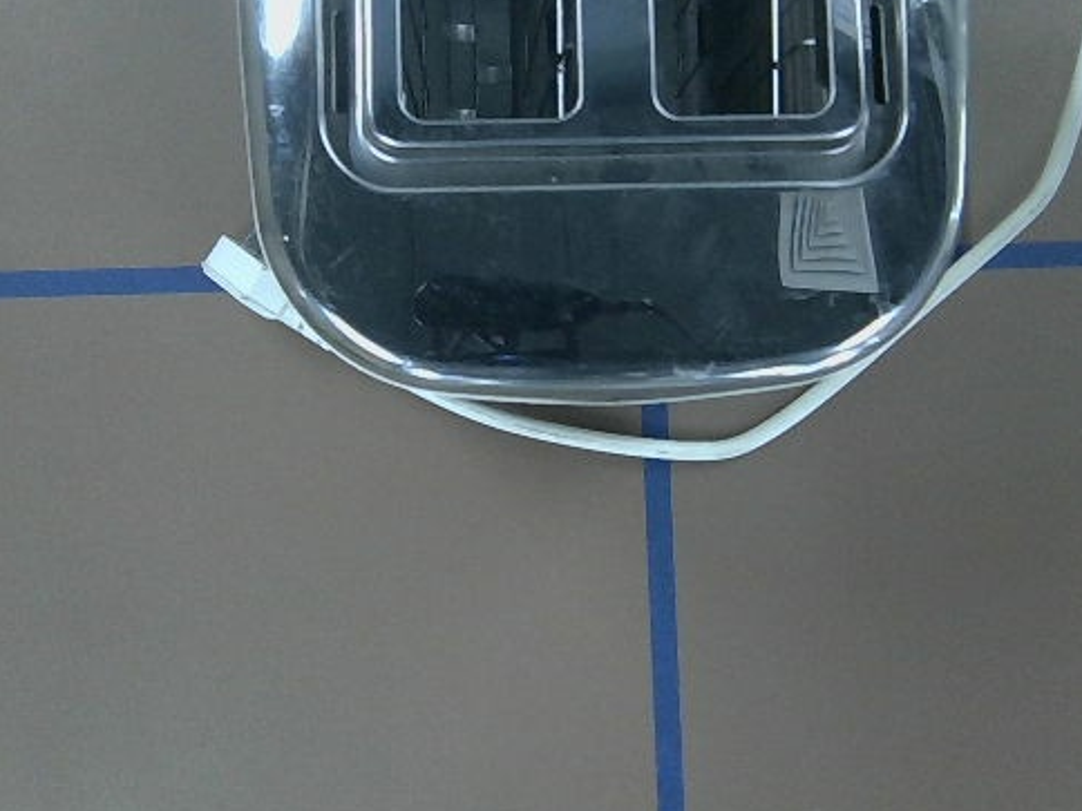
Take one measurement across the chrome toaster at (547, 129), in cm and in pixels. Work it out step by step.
Physical span ≈ 15.3 cm
Opposite edges: (249, 129), (966, 129)
Apparent span = 966 - 249 = 717 px
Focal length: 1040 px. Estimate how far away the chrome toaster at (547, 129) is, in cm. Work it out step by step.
Depth = focal length × physical span / apparent span = 1040 × 15.3 / 717 = 22.2 cm
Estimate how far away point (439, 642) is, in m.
0.397
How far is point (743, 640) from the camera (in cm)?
39.9
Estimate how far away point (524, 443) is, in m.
0.401
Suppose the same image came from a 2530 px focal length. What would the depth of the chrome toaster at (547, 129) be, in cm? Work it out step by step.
Depth = focal length × physical span / apparent span = 2530 × 15.3 / 717 = 54.0 cm
